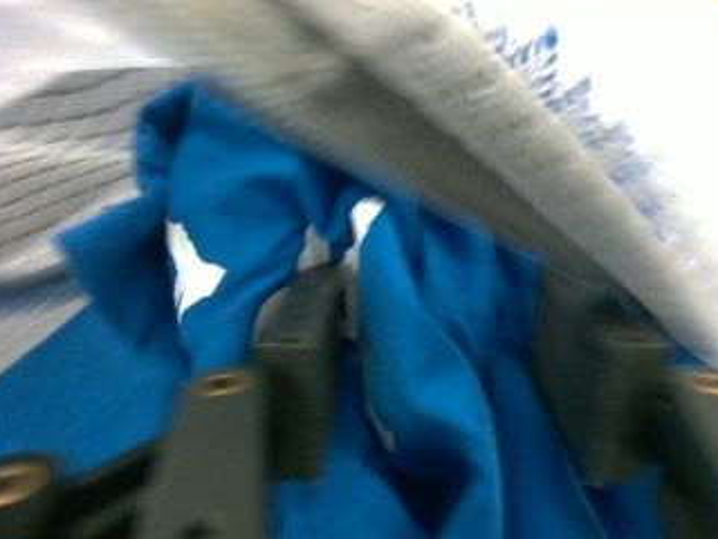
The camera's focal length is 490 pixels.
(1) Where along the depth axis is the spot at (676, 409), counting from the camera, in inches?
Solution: approximately 2.3 in
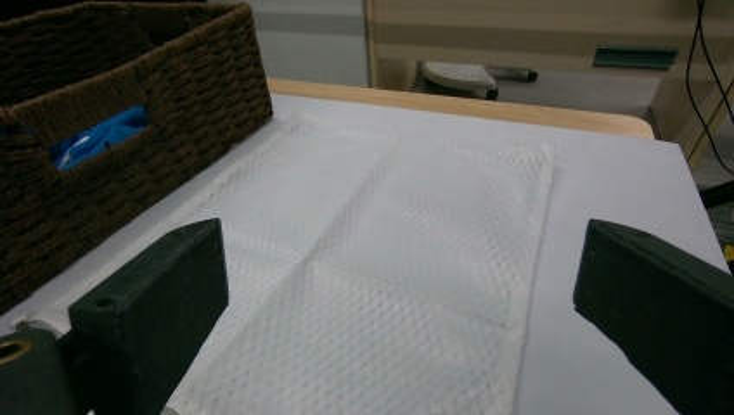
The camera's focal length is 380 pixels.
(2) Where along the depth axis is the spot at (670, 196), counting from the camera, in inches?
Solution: approximately 11.6 in
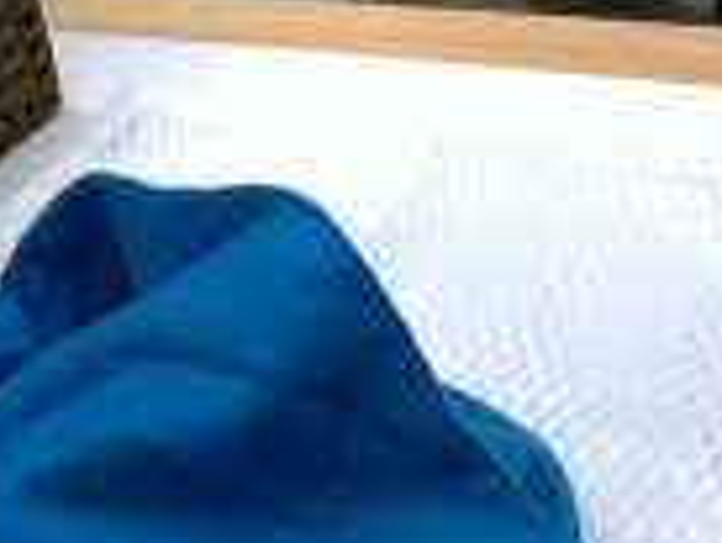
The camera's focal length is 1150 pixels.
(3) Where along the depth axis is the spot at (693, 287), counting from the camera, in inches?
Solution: approximately 12.9 in
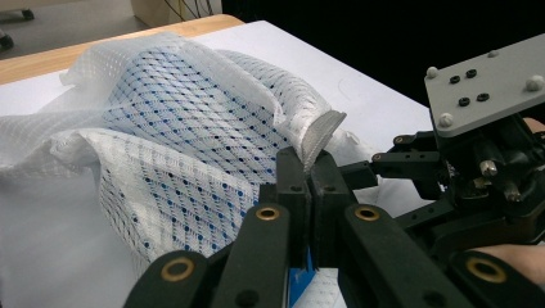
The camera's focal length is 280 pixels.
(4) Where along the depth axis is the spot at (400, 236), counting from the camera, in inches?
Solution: approximately 2.5 in
